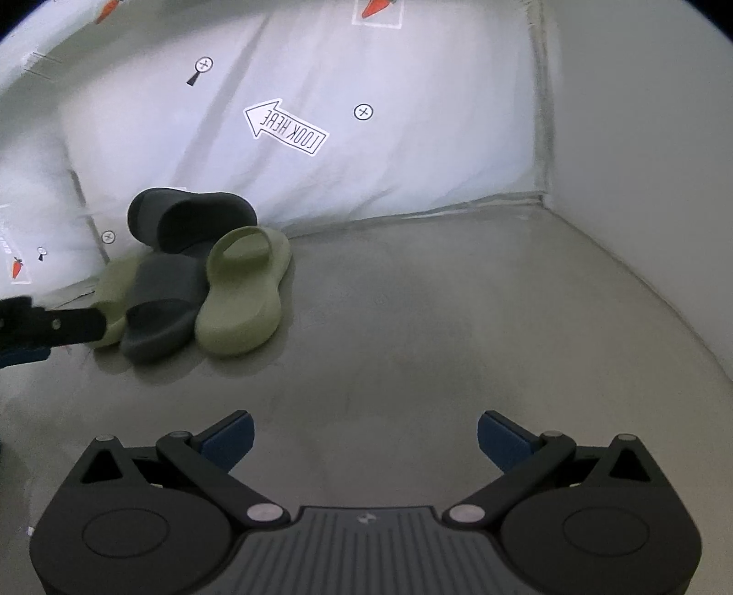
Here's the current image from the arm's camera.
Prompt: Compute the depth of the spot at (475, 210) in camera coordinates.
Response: The camera is 547 millimetres from the spot at (475, 210).

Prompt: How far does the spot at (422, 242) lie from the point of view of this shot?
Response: It's 468 millimetres away.

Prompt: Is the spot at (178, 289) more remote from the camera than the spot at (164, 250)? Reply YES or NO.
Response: NO

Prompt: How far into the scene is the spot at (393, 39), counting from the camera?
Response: 378 millimetres from the camera.

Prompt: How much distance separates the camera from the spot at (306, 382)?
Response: 288 millimetres or so.

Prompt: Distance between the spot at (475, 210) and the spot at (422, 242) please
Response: ~159 millimetres

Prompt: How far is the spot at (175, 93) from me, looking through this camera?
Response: I'd say 378 millimetres.

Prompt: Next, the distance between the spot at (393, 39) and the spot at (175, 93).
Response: ~353 millimetres

